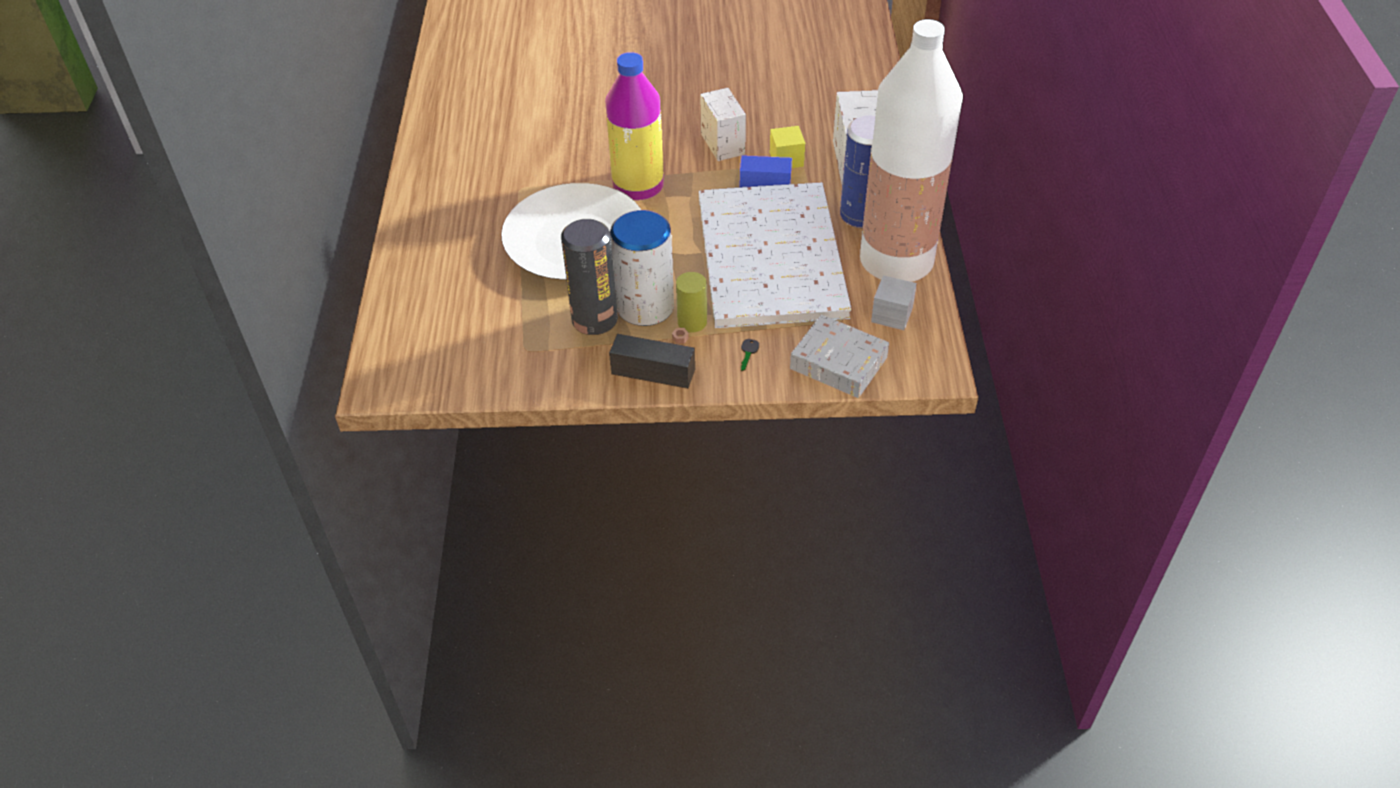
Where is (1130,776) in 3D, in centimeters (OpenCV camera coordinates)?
(64.6, 57.4, 187.0)

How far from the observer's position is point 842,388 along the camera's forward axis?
1345 mm

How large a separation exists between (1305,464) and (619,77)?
1.513m

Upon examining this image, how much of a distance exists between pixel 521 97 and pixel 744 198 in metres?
0.384

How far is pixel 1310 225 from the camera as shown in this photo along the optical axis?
3.796ft

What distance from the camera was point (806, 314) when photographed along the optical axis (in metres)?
1.413

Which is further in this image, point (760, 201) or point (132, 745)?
point (132, 745)

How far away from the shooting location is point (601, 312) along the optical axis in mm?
1381

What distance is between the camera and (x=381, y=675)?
1.743 m

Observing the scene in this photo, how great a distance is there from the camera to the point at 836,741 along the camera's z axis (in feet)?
6.280

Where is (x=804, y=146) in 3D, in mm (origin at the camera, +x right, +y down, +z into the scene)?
(132, -314, 1579)

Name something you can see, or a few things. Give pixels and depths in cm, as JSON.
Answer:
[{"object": "box", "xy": [839, 356], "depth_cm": 134.9}]

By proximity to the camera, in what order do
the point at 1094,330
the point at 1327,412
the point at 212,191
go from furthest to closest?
the point at 1327,412 > the point at 1094,330 > the point at 212,191

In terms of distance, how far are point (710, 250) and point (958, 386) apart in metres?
0.338

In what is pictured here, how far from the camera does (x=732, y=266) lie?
1.460m

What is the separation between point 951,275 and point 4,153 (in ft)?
7.208

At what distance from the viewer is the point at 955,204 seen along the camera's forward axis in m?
2.693

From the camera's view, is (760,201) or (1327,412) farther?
(1327,412)
